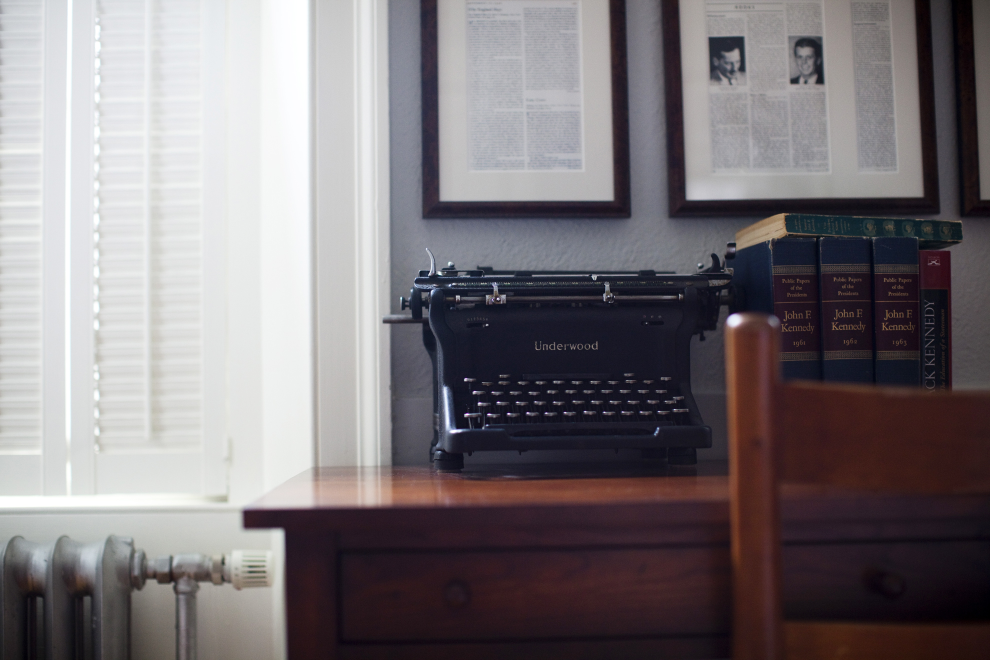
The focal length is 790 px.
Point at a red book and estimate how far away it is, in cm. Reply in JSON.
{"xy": [936, 319], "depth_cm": 97.6}
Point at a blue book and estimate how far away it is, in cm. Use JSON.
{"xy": [896, 312], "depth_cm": 95.1}
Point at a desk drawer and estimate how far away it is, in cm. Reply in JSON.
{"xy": [534, 595], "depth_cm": 69.3}
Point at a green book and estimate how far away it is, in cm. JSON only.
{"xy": [850, 229], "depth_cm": 97.1}
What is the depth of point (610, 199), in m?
1.103
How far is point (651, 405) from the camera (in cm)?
90.7
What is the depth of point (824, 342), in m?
0.952
